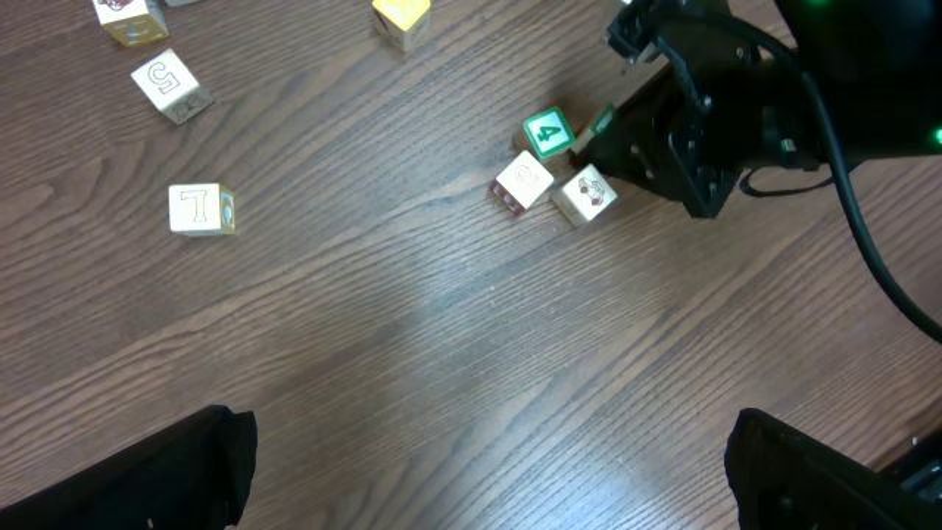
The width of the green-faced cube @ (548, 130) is 1 inch.
